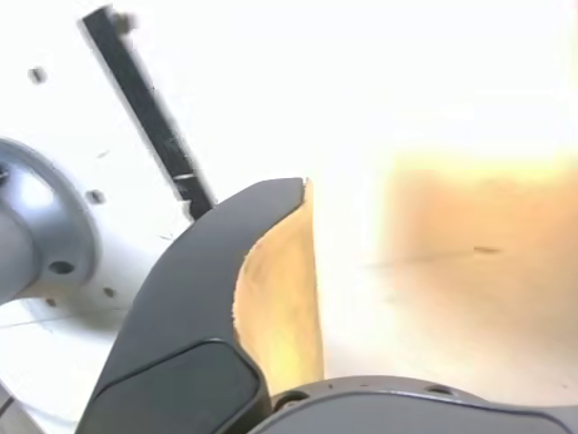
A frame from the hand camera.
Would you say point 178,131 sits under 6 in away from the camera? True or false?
false

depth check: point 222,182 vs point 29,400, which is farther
point 29,400

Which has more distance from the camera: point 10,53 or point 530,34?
point 10,53

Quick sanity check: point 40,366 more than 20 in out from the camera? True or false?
false

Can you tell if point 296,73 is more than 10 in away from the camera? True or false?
false

